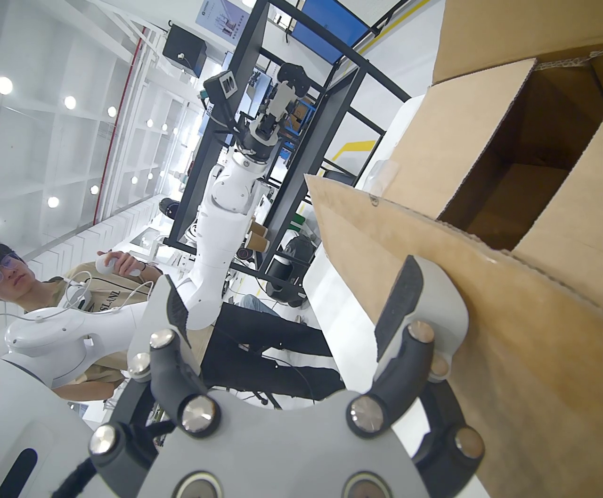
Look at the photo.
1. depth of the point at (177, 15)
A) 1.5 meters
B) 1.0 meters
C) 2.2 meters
C
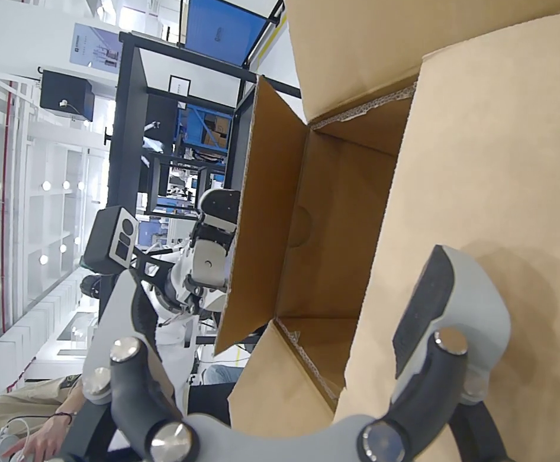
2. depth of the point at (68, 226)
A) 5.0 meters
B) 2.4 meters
A
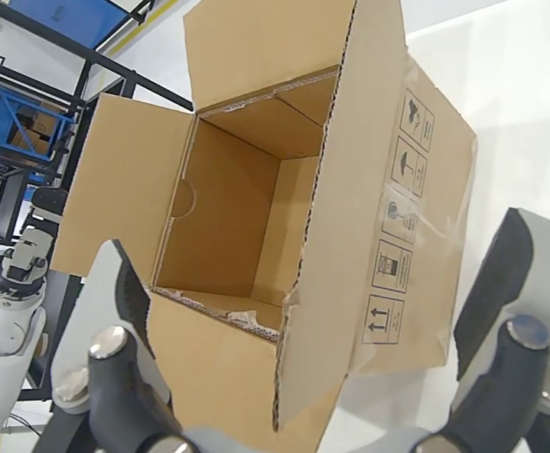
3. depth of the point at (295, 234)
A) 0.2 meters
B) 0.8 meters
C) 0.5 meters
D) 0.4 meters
C
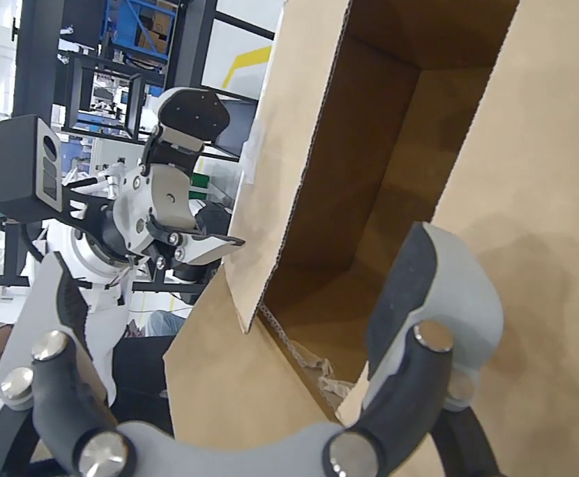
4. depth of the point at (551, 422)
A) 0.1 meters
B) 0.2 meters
A
